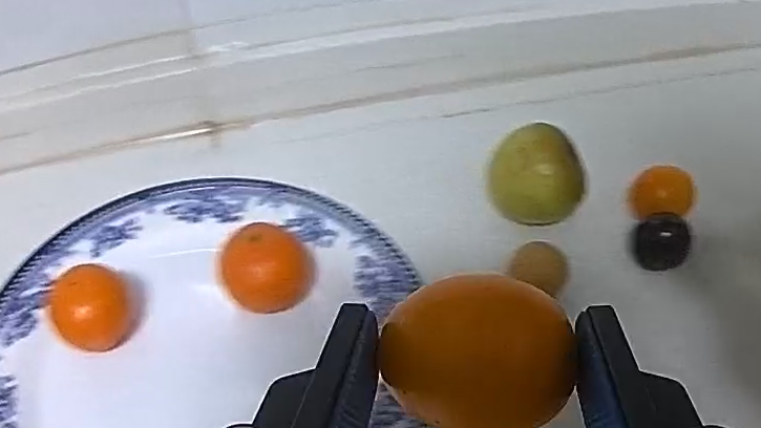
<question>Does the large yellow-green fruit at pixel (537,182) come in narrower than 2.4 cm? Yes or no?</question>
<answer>no</answer>
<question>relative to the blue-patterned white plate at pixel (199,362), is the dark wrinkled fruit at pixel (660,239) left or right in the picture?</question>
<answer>right</answer>
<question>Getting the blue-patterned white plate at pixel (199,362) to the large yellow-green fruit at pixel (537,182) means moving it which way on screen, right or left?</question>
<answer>right</answer>
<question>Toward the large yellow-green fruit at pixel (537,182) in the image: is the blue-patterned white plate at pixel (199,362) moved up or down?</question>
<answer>up</answer>
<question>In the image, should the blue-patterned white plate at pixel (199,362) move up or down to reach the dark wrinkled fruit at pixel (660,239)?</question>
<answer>up</answer>
